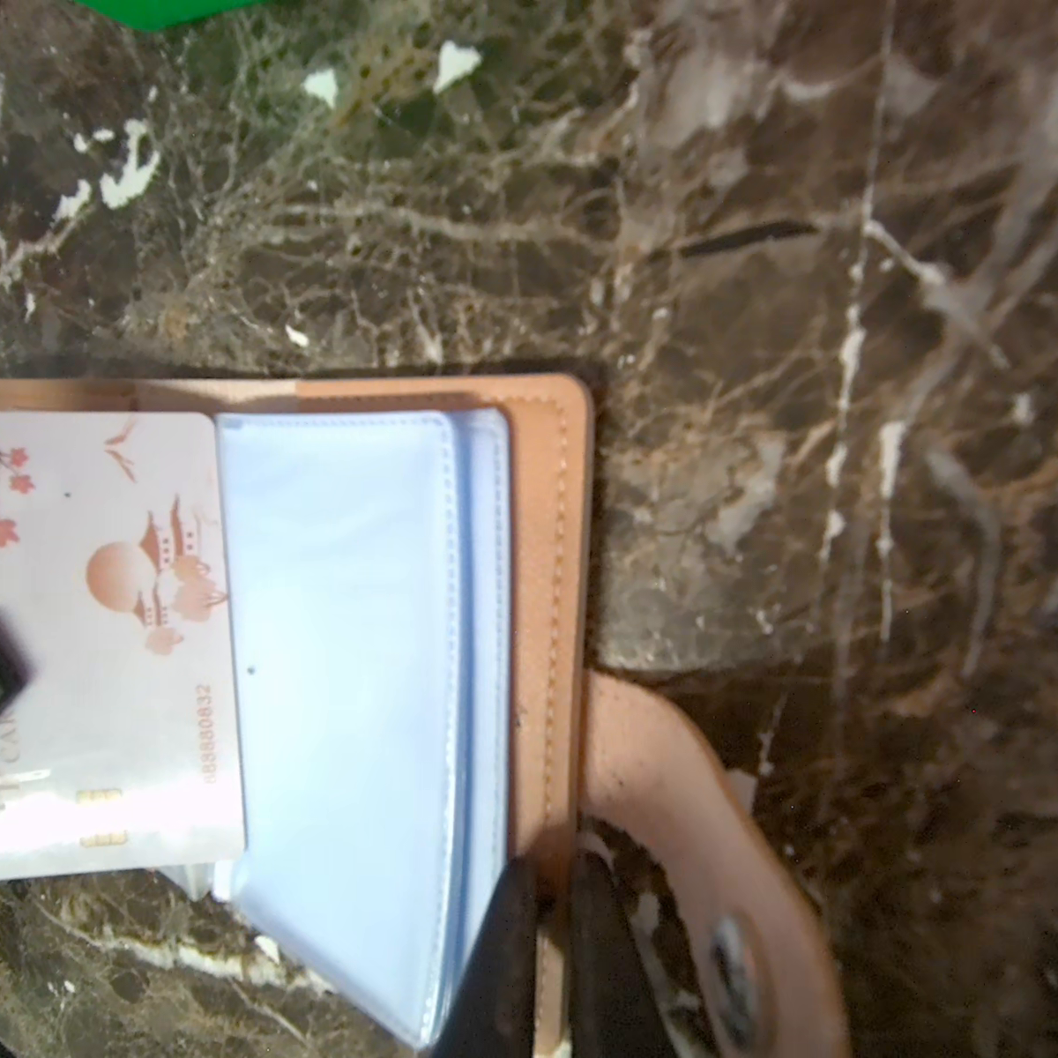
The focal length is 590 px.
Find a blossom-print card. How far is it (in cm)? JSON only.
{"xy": [57, 509], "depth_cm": 10.8}
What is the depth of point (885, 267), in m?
0.071
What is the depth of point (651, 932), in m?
0.092
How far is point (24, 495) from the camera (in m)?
0.108
